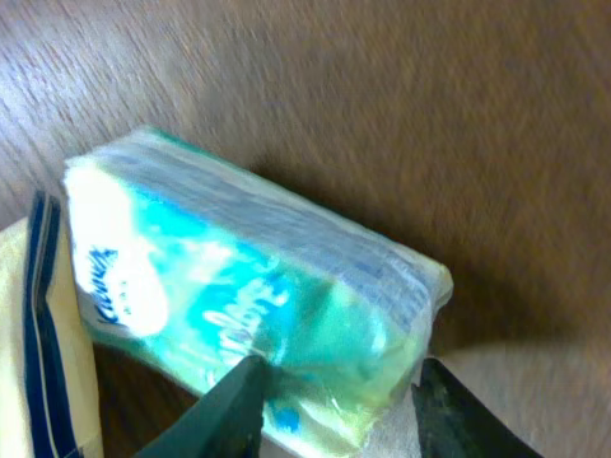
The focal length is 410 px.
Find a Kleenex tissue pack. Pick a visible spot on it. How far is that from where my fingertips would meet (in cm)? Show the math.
Where the fingertips would meet: pixel (337, 379), depth ≈ 9.5 cm
Kleenex tissue pack: pixel (228, 272), depth ≈ 8.3 cm
Ahead = object depth - fingertip depth = 8.3 - 9.5 = -1.2 cm
Right of the fingertips ≈ -2.2 cm
Down from the fingertips ≈ -2.6 cm
Total distance = √(ahead² + right² + down²) = √((-1.2)² + (-2.2)² + (-2.6)²) = 3.6 cm
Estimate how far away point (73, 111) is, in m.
0.122
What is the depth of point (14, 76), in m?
0.126
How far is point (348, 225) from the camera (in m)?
0.093
